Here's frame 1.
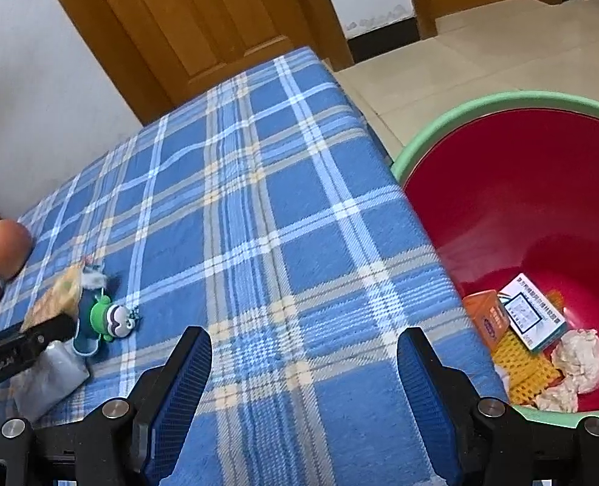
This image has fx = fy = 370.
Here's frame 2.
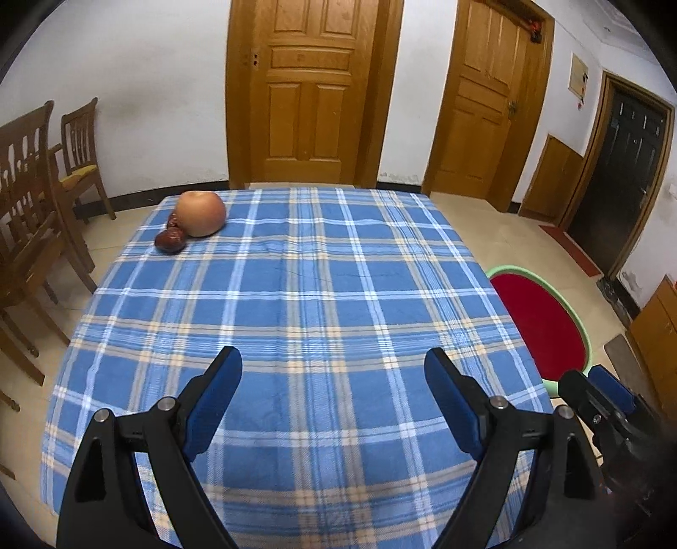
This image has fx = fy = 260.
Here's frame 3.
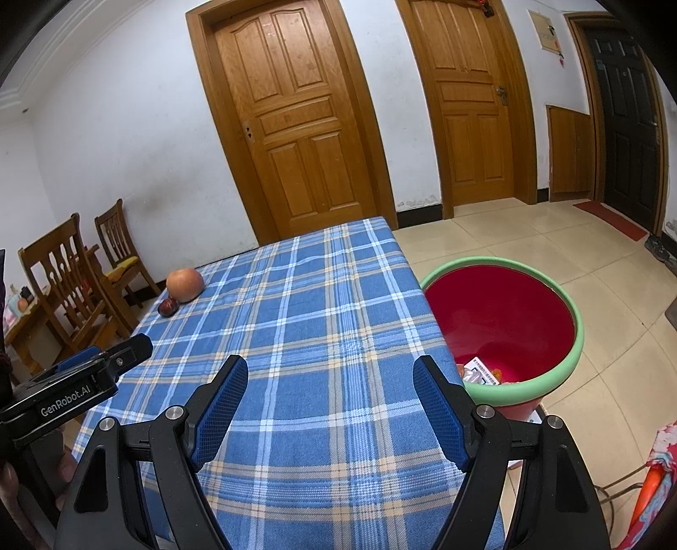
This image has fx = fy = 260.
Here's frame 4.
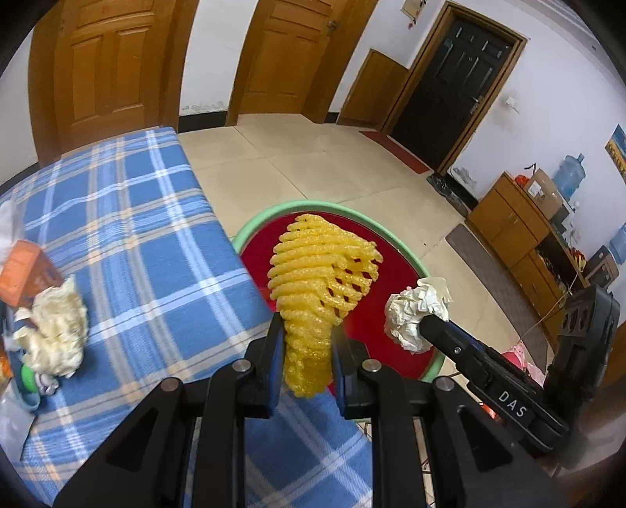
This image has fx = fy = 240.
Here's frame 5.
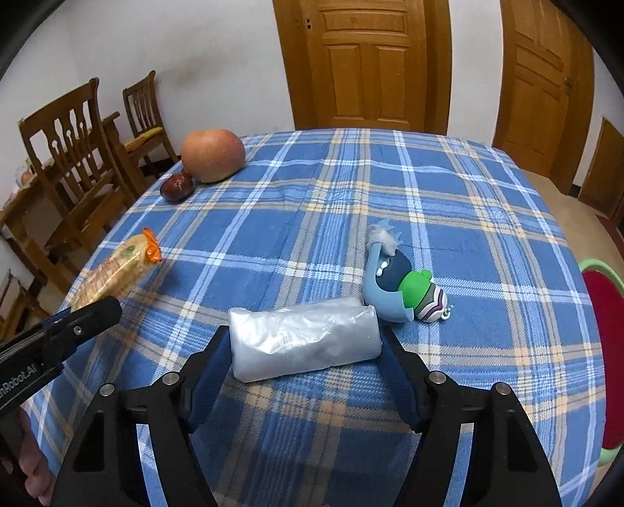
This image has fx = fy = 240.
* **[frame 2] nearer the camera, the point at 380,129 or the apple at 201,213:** apple at 201,213
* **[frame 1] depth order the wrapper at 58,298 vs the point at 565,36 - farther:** point at 565,36
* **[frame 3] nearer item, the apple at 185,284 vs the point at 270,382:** point at 270,382
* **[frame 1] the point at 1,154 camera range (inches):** 55.0
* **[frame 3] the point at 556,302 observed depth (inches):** 10.4
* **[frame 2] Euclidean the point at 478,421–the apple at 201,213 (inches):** 14.0
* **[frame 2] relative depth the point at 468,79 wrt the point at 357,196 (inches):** 33.3
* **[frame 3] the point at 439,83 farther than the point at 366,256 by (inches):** 35.9
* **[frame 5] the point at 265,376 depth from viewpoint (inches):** 4.2
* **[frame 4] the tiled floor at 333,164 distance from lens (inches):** 60.1
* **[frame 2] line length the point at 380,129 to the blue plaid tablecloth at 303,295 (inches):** 59.7
